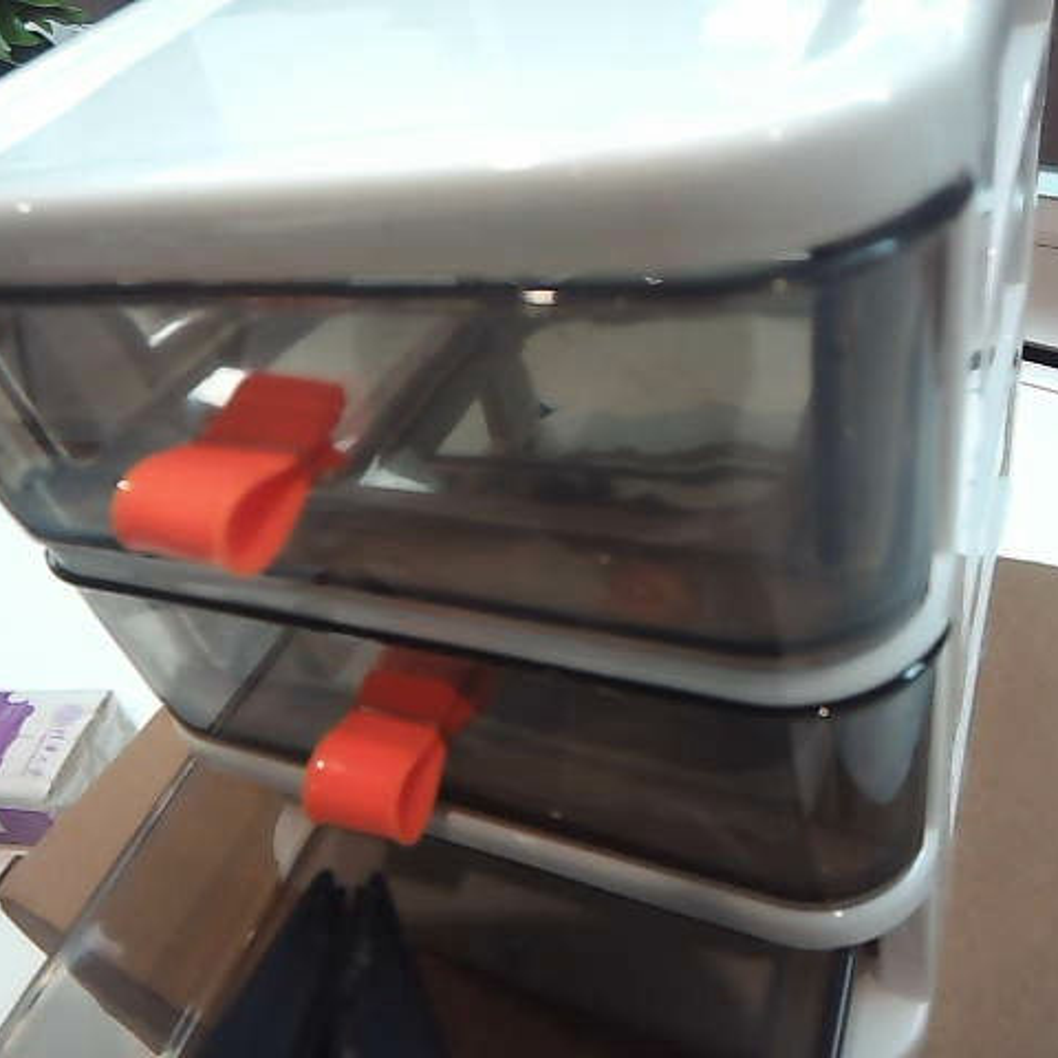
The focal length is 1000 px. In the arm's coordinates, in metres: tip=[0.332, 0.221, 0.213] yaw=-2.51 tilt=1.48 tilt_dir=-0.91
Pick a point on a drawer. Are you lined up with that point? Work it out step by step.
Drawer: pixel (611, 510)
Going straight down, the gripper lands: below the image
Error right in the image ≈ 0.030 m
Error up in the image ≈ 0.023 m
Image right, in the arm's axes = (cos(yaw), sin(yaw)) = (cos(-2.51), sin(-2.51)) = (-0.807, -0.590)
Image up, in the arm's axes = (-sin(yaw), cos(yaw)) = (0.590, -0.807)
Move = error right × image right + error up × image up = 0.030 × (-0.807, -0.590) + 0.023 × (0.590, -0.807) = (-0.011, -0.036) m
New position = tip + move = (0.332, 0.221) + (-0.011, -0.036) = (0.321, 0.185) m
Length of the move = √((-0.011)² + (-0.036)²) = 0.038 m
Lined up (within 0.02 m)? 0.038 ≥ 0.02, so no
